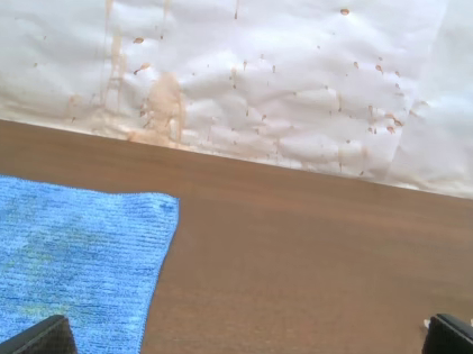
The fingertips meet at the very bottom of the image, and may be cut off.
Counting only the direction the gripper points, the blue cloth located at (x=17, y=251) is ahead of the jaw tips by 8 in.
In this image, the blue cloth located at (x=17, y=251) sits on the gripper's left.
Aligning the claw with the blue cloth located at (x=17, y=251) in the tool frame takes 9 in to the left and 5 in down.
